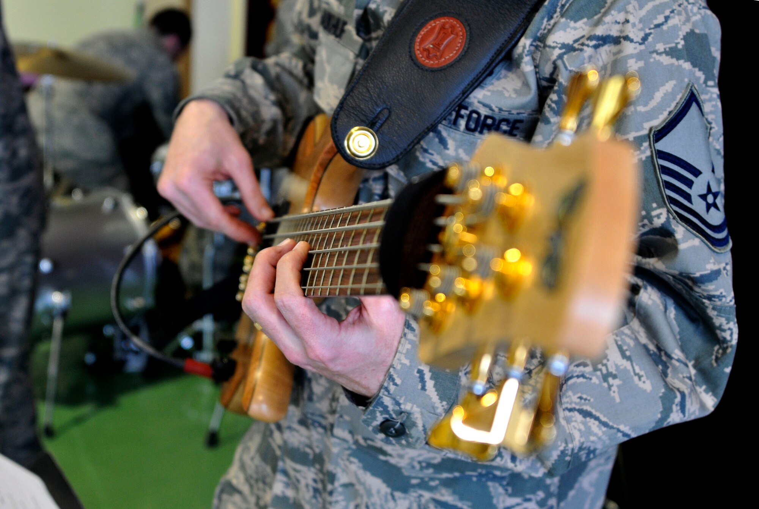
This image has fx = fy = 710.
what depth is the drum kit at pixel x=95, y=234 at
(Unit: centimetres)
167.2cm.
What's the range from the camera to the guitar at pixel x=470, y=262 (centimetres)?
62.7cm.
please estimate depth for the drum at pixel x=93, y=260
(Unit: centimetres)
167.5cm.
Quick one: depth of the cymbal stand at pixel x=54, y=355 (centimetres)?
165.2cm.
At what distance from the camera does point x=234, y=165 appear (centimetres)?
94.9cm.
